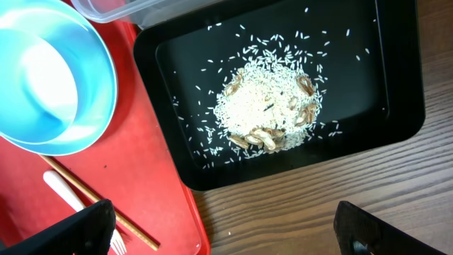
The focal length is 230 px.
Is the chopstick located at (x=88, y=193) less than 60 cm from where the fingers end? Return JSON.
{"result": true}
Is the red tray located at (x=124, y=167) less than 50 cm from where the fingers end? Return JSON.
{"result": true}
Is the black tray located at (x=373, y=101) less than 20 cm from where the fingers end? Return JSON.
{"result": false}
